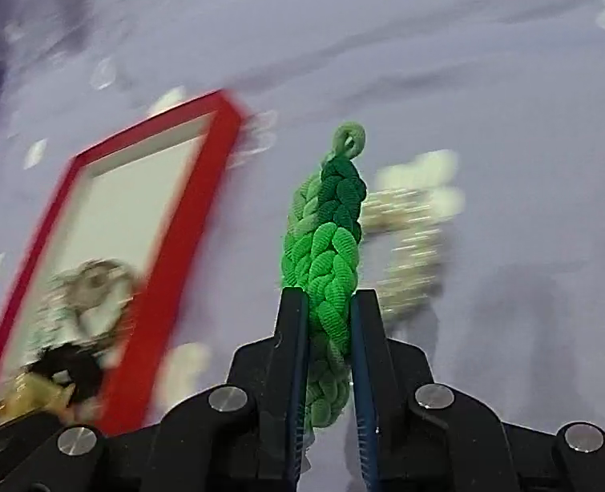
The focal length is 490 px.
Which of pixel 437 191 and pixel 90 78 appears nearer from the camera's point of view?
pixel 437 191

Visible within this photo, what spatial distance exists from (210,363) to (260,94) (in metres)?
0.181

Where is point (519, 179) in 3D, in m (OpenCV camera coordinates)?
(0.085, -0.024, 0.178)

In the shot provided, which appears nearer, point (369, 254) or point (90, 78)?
point (369, 254)

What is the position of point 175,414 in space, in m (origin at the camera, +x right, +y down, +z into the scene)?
(-0.022, 0.030, 0.081)

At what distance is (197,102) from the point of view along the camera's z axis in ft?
1.071

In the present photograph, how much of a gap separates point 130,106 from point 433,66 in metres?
0.320

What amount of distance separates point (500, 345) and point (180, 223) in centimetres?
18.4

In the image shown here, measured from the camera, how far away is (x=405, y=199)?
7.95 inches

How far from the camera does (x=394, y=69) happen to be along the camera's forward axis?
246 mm

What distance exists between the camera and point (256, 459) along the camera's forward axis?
0.075 m

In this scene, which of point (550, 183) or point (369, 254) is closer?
point (550, 183)

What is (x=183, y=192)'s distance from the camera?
27.5 centimetres

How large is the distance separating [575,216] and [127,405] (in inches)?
8.53

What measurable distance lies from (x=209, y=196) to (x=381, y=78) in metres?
0.122

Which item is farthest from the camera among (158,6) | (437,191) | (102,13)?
(102,13)

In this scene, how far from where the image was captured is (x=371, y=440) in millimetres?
78

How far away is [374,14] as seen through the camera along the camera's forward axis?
273 millimetres

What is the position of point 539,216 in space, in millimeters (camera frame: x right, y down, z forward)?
(87, -9, 167)

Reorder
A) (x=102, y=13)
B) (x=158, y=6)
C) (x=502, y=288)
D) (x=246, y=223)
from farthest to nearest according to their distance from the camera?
(x=102, y=13) → (x=158, y=6) → (x=246, y=223) → (x=502, y=288)

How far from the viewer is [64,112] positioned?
528mm

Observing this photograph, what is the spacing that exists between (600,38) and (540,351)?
0.140 meters

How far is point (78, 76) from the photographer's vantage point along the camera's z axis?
52.8 cm
